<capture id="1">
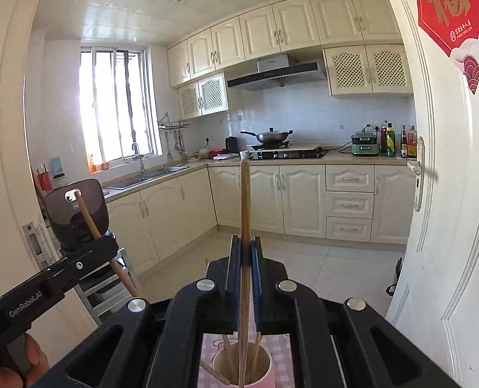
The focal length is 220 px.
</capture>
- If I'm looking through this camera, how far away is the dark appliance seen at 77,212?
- 0.69 m.
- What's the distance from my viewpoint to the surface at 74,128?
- 1.52 m.
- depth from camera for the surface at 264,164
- 1.94 m.
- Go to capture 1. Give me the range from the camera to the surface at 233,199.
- 2.26 m.
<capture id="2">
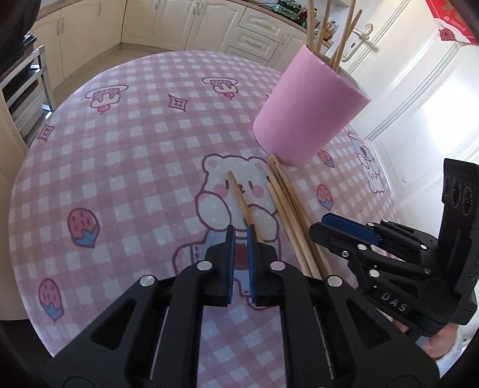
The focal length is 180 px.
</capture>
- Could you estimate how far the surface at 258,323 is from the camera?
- 0.11 m.
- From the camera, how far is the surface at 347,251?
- 0.11 m.
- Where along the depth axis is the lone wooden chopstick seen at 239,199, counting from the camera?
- 0.15 m.
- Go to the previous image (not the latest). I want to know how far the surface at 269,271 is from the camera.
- 0.09 m.
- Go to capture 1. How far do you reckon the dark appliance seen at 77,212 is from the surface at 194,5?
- 1.97 m.
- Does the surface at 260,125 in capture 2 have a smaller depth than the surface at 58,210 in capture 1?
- Yes.
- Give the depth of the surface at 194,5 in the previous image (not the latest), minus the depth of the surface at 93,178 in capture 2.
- 1.34 m.
